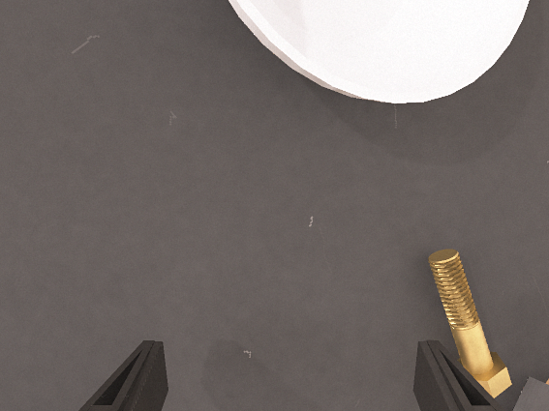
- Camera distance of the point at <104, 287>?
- 5.3 inches
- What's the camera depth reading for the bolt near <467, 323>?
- 6.7 inches
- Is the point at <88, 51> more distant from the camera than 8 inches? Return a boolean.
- False
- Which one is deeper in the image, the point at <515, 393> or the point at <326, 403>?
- The point at <515, 393>
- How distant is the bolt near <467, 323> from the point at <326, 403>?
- 2.5 inches
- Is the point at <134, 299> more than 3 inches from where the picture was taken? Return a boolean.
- True
